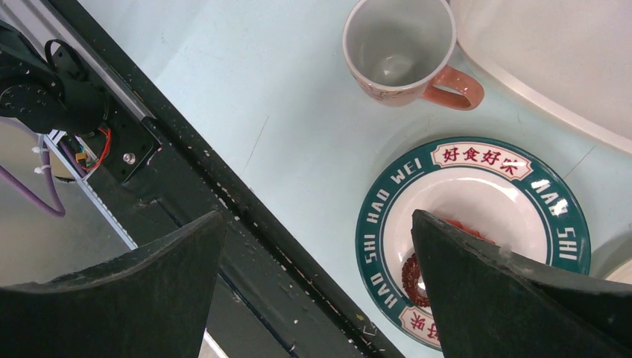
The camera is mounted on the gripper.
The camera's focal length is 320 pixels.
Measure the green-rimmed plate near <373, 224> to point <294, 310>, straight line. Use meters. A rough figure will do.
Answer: approx. 0.13 meters
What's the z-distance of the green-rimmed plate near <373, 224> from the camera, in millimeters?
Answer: approx. 316 millimeters
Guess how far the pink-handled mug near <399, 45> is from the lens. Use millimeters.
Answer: approx. 300 millimeters
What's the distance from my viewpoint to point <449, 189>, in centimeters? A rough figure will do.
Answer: approx. 31 centimeters
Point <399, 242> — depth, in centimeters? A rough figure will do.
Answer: approx. 32 centimeters
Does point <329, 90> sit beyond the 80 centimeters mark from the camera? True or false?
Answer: false
